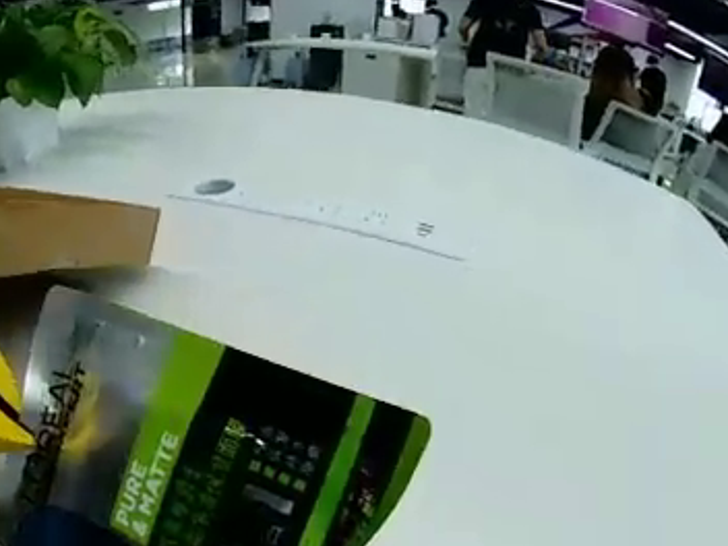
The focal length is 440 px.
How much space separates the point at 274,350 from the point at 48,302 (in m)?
0.126

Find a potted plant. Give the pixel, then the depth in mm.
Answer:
(34, 58), 454 mm

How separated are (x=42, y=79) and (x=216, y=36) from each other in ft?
17.904

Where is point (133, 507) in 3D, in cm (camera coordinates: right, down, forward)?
(-7.7, 7.6, 11.6)

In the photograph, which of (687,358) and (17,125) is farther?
(17,125)

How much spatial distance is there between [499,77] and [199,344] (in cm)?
201.2

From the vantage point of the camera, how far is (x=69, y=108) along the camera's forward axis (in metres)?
0.959

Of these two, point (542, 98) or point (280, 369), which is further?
point (542, 98)

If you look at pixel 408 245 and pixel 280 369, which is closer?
pixel 280 369

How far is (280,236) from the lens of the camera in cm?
34.8

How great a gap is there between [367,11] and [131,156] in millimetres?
5270

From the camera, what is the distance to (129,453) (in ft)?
0.404

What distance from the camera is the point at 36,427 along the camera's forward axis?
5.06 inches

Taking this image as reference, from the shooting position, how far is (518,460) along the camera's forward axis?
19.1 cm

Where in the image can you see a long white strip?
[313,214]

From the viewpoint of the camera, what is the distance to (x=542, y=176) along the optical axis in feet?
1.914

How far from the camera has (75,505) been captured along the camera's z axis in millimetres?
117

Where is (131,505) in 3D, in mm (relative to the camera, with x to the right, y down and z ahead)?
(-78, 75, 117)

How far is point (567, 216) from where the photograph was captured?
472 mm
